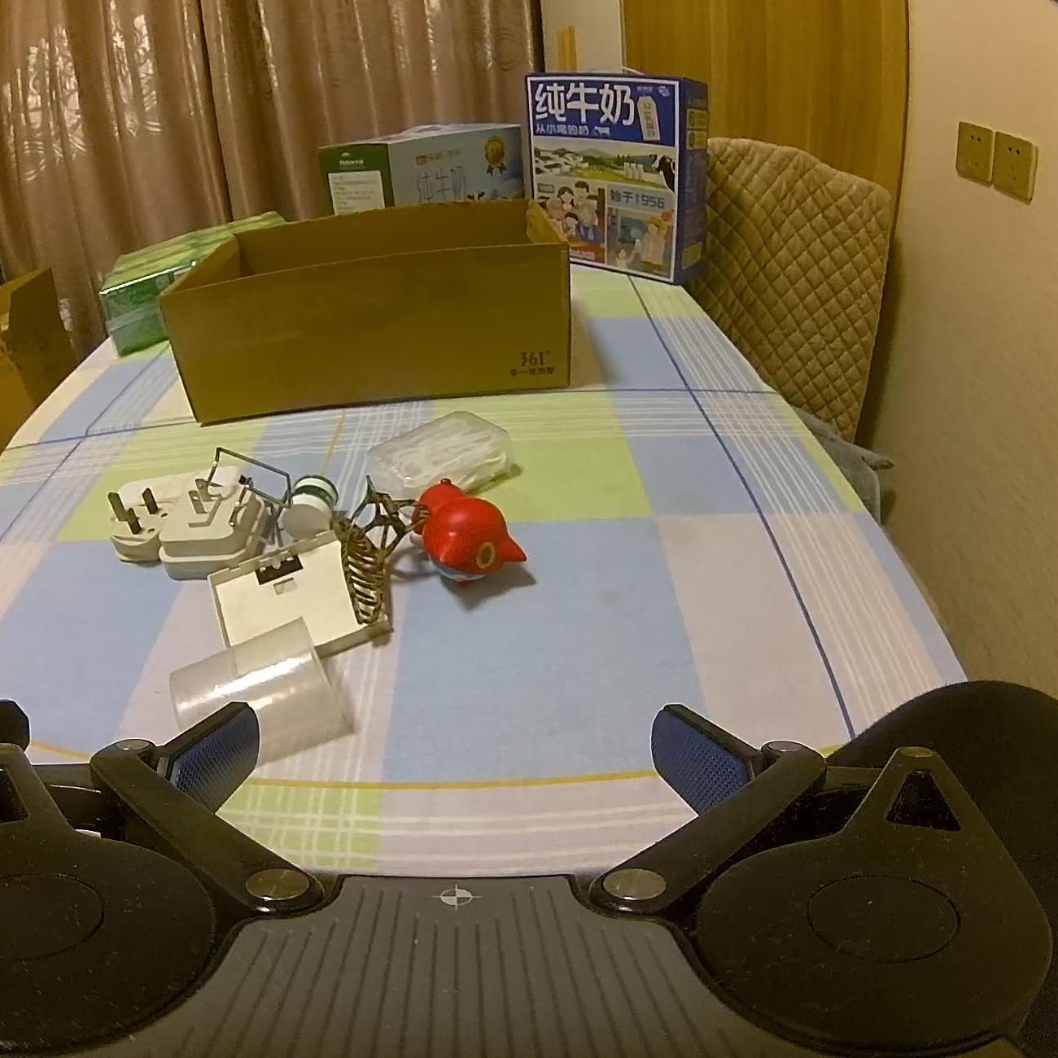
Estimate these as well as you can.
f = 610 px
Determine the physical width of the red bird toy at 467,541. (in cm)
Looks like 4.4 cm.
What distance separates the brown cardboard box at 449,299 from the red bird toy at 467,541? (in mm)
I get 234 mm.
